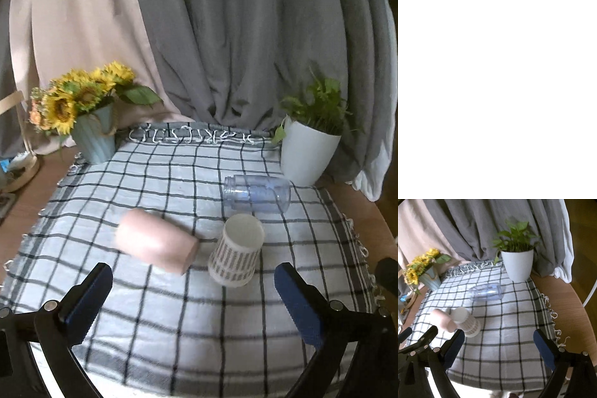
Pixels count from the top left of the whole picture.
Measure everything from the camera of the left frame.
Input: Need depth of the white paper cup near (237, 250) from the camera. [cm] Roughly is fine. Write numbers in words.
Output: twenty-one centimetres
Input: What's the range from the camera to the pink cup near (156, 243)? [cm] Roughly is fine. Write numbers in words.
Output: twenty-five centimetres
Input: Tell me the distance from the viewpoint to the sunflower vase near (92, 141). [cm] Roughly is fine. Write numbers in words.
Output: forty-four centimetres
